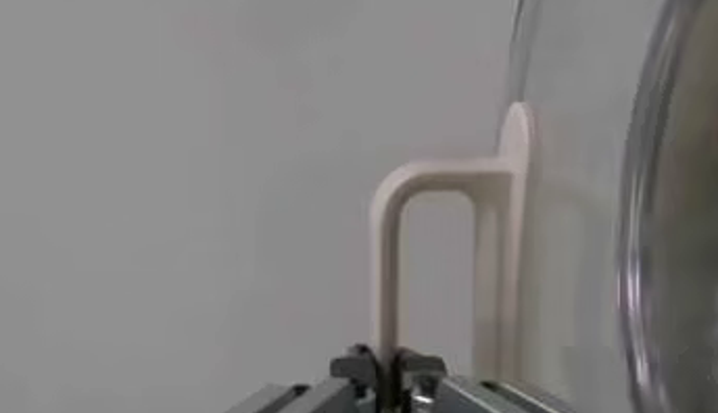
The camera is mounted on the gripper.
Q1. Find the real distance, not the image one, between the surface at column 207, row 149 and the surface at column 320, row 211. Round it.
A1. 10 cm

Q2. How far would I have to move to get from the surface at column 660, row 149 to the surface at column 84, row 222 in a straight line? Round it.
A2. 43 cm

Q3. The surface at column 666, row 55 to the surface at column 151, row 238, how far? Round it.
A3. 40 cm

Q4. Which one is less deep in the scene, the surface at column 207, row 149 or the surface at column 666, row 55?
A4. the surface at column 666, row 55

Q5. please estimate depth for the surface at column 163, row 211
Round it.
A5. 55 cm

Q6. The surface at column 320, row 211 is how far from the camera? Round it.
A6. 55 cm

